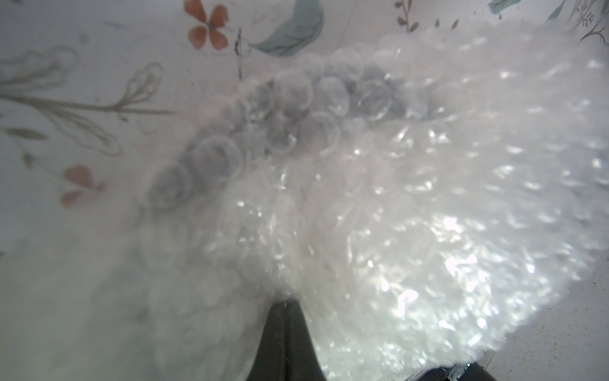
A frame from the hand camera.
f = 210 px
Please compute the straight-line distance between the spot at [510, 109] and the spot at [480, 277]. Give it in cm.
That's roughly 5.5 centimetres.
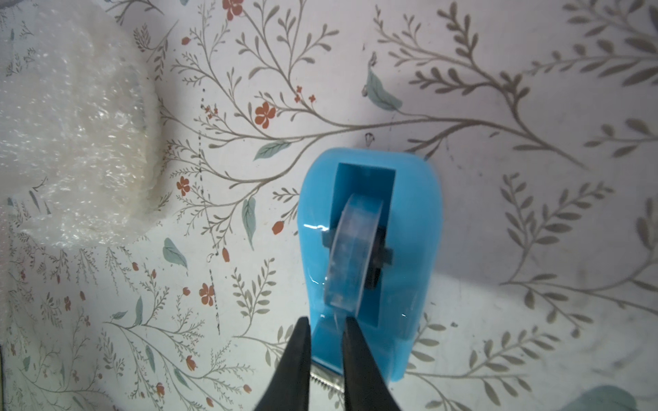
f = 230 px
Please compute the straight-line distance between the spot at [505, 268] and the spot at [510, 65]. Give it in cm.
That's roughly 8.2 centimetres.
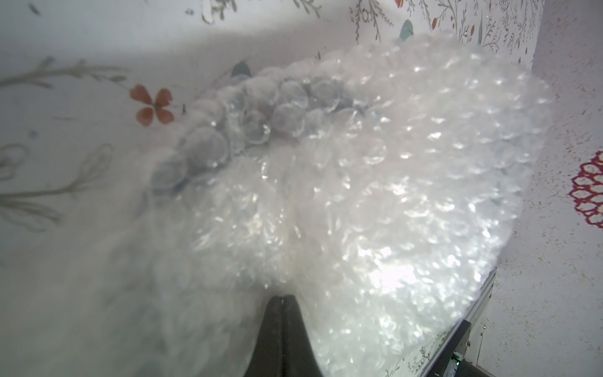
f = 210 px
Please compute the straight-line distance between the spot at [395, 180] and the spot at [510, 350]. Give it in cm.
That's roughly 76.2 centimetres.
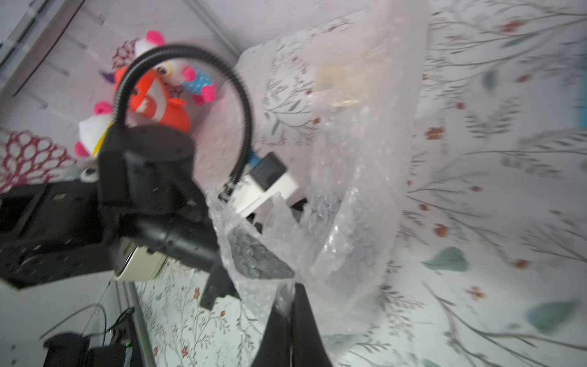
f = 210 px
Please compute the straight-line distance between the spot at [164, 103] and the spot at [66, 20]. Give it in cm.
That's roughly 23.7 centimetres.
